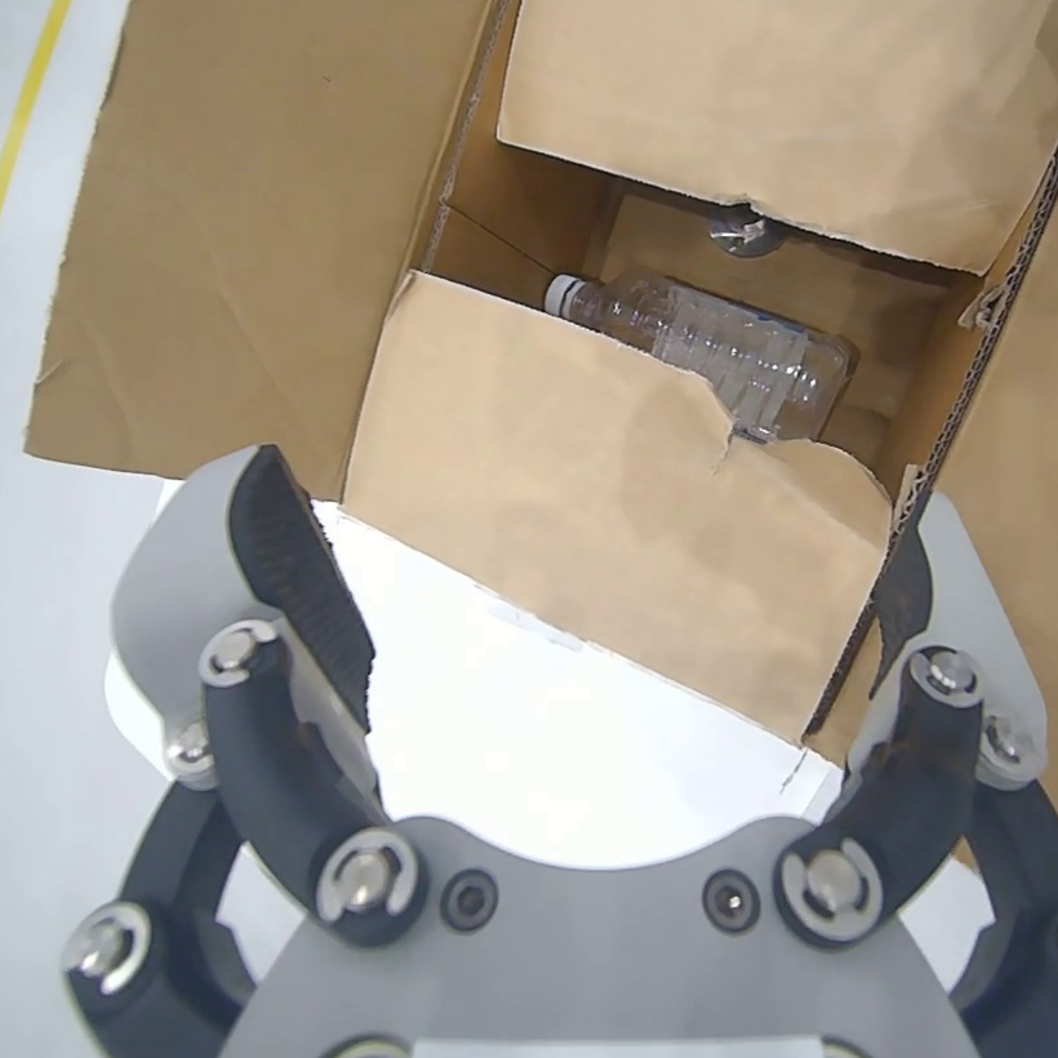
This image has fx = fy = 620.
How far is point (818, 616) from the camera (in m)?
0.245
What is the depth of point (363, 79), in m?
0.259
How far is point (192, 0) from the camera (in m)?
0.215
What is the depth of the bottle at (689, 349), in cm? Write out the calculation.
Actual size ≈ 19.1 cm
Edges: (545, 299), (835, 401)
Size in pixels = √((835 - 545)² + (401 - 299)²) = 307 px
Depth = focal length × actual size / size in pixels = 620 × 19.1 / 307 = 38.6 cm
